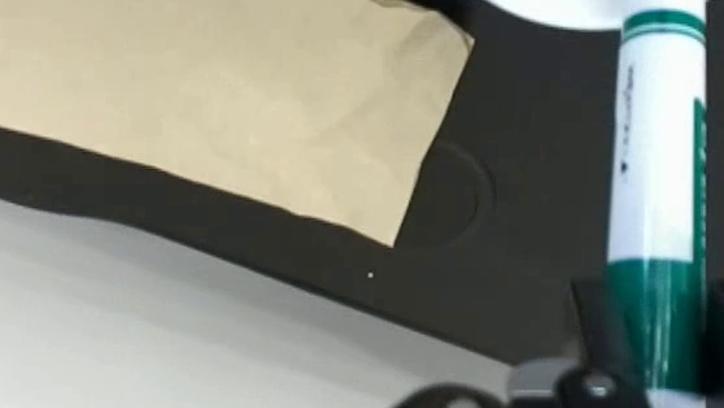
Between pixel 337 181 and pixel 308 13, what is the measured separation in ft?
0.249

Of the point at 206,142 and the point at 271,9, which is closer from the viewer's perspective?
the point at 271,9

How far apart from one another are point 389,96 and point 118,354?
0.244 m

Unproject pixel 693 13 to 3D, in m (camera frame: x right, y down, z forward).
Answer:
(0.064, -0.037, 0.178)

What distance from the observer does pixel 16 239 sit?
52.4 cm

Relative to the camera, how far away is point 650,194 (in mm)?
162

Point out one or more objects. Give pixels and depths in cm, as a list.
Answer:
- marker [661, 120]: 16.8 cm

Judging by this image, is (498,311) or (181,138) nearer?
(181,138)

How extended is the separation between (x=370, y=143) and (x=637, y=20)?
20.0 cm

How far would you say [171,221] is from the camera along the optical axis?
1.366 ft

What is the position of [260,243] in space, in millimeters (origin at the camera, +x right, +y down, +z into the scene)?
(-43, 17, 423)

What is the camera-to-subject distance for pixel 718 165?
1.232ft

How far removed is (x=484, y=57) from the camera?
1.149ft

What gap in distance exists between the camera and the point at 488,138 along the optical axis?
0.375 meters

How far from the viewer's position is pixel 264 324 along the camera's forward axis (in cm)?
55.1

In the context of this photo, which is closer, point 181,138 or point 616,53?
point 616,53

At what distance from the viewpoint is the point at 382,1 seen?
0.334 m

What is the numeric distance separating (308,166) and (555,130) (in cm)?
9.9
